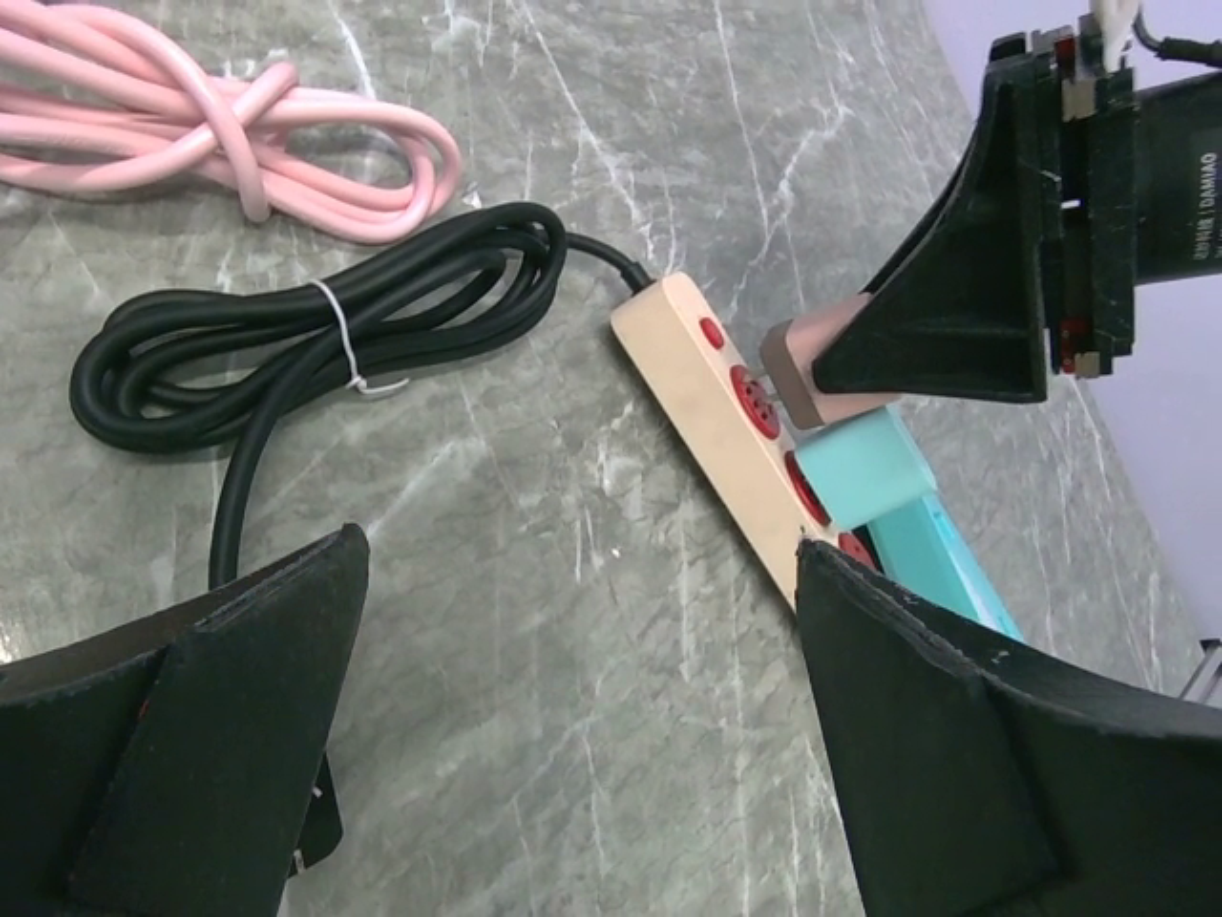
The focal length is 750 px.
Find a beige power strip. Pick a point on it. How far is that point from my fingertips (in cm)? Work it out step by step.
Where the fingertips would meet: at (578, 552), depth ≈ 14.9 cm
Beige power strip: at (669, 329), depth ≈ 30.5 cm
Forward = object depth - fingertip depth = 30.5 - 14.9 = 15.6 cm
Right of the fingertips ≈ 3.1 cm
Down from the fingertips ≈ -7.2 cm
Straight-line distance = √(forward² + right² + down²) = √(15.6² + 3.1² + (-7.2)²) = 17.5 cm
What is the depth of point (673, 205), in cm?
39.2
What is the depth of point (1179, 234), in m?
0.205
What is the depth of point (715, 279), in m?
0.394
